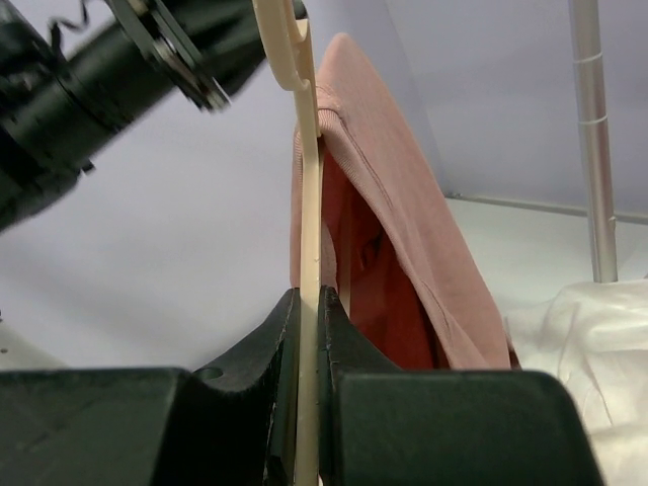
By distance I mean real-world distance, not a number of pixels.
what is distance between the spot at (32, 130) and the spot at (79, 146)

around 27 mm

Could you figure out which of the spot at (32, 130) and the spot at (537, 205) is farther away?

the spot at (537, 205)

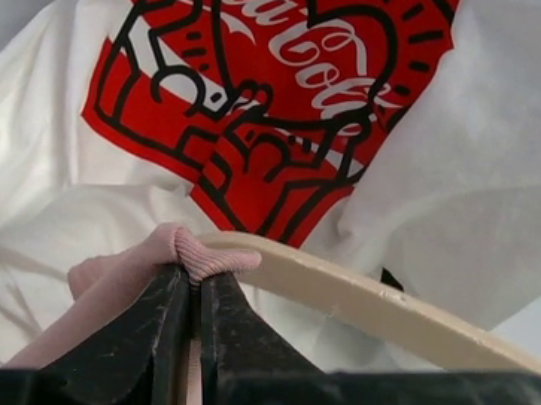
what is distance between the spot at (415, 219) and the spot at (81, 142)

around 230 mm

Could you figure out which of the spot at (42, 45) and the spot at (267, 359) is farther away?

the spot at (42, 45)

